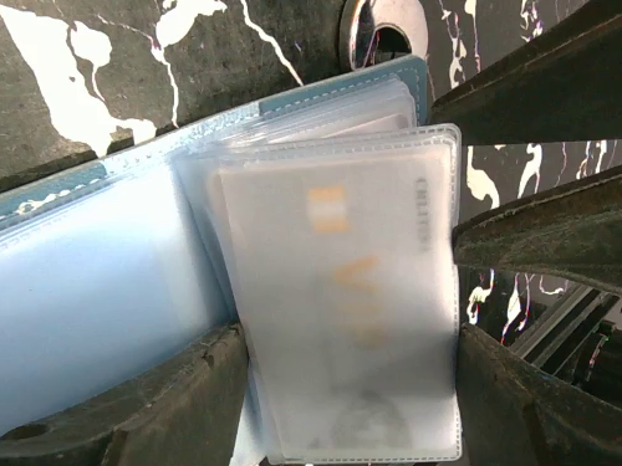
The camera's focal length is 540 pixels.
What's the distance between the gripper's fingertips and the card holder at (x=334, y=210)?

That's about 4.2 centimetres.

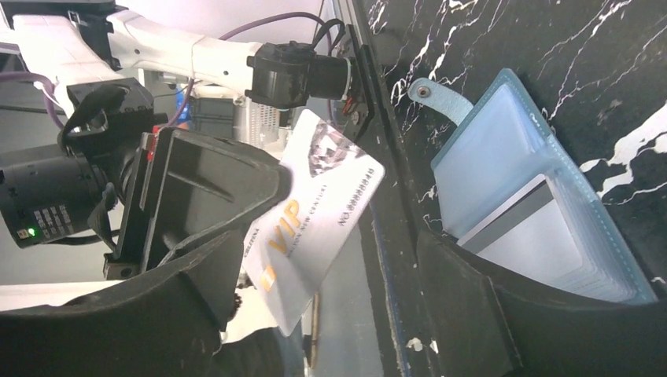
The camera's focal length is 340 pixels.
What's the distance between the gripper's fingertips and the card at (x=297, y=236)?

That's about 0.8 centimetres.

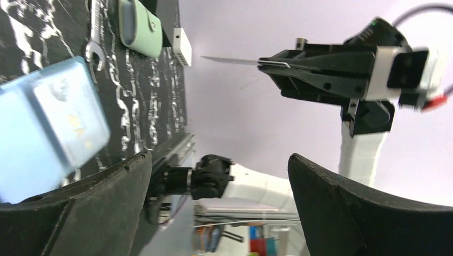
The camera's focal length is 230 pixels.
What's the distance between the gripper's fingertips and the wrench?

That's about 23.7 centimetres.

